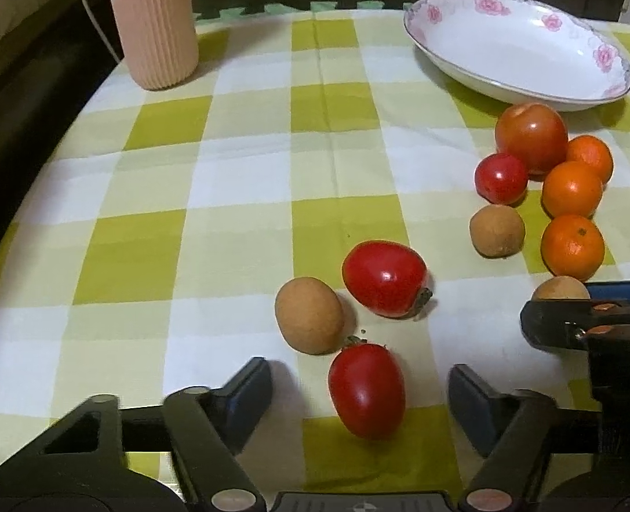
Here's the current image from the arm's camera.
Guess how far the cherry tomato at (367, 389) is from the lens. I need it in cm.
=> roughly 14 cm
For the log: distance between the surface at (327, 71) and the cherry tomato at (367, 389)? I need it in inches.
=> roughly 10 in
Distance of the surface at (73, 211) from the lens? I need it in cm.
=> roughly 23 cm
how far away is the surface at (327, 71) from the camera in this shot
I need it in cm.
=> roughly 31 cm
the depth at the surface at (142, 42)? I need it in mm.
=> roughly 268 mm
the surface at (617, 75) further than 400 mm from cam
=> no
